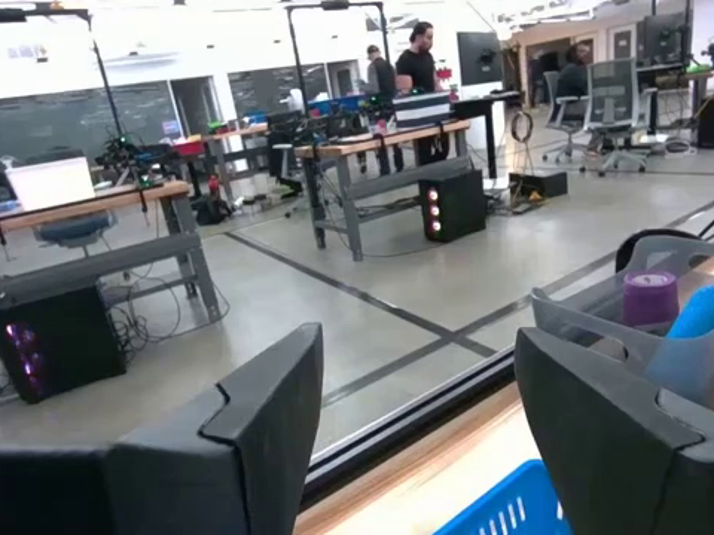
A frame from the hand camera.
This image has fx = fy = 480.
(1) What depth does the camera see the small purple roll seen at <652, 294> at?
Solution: About 1.4 feet.
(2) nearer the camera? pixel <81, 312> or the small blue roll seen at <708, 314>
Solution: Going with the small blue roll seen at <708, 314>.
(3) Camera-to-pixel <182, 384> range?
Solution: Looks like 7.4 feet.
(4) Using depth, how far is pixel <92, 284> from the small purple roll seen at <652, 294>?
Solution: About 8.0 feet, straight-line.
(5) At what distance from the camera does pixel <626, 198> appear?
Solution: 12.0 feet or so.
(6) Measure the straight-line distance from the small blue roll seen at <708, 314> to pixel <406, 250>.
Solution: 10.2 feet or so.
